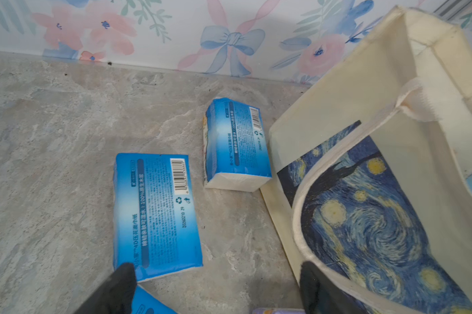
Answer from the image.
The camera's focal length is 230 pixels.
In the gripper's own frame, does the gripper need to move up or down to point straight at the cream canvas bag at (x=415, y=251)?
Down.

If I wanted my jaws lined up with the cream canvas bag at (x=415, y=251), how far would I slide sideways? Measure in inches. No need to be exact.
Right by 8 inches.

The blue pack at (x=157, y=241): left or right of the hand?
Left.

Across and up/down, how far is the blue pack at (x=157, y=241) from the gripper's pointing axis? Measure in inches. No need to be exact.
Left by 3 inches and down by 4 inches.

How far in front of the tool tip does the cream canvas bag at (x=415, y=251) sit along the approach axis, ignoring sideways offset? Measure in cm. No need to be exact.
9 centimetres.

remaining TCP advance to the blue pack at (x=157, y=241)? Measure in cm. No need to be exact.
11 centimetres.

